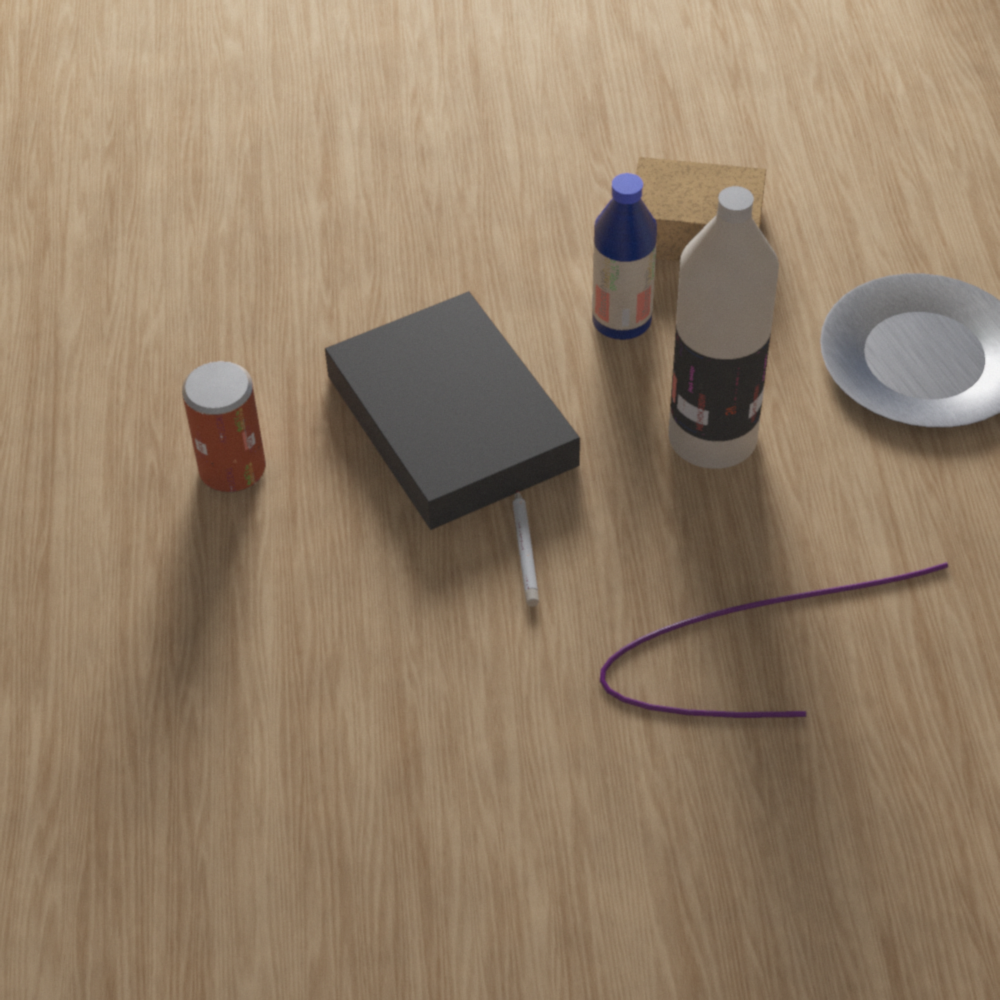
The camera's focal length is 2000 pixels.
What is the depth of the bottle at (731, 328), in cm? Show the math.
Real span ≈ 8.5 cm
Endpoints: (676, 324), (770, 331)
Apparent span = √((770 − 676)² + (331 − 324)²) = 94 px
Distance = focal length × real span ÷ apparent span = 2000 × 8.5 ÷ 94 = 180.9 cm
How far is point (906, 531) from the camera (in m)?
1.89
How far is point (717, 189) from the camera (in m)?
2.11
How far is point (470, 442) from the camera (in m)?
1.91
